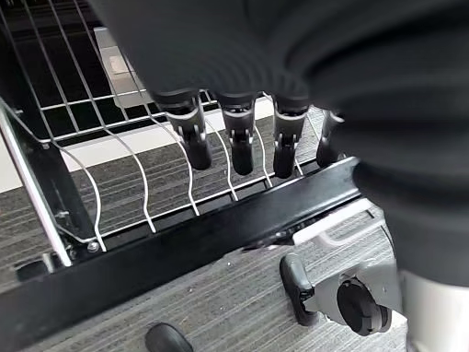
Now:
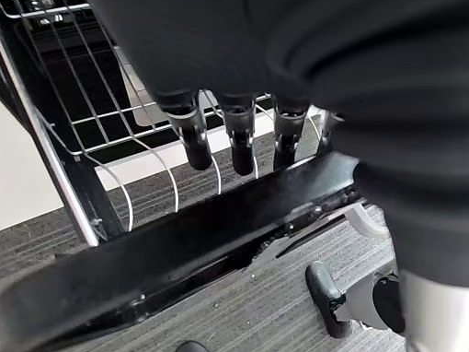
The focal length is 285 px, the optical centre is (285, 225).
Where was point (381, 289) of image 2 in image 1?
[344, 291]
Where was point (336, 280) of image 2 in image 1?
[308, 272]
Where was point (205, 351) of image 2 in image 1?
[177, 334]
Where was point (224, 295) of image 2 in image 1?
[199, 281]
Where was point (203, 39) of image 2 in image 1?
on the gripper
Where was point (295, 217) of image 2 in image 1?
moved
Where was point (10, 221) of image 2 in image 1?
out of view
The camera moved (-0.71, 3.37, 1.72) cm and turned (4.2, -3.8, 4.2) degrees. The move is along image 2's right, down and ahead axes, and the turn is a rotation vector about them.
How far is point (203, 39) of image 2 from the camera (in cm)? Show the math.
In image 1: it moves with the camera, so can't triangulate
Estimated depth ≈ 6.4 cm
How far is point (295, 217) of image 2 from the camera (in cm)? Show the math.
In image 1: it moved, so can't triangulate
Estimated depth ≈ 12.3 cm
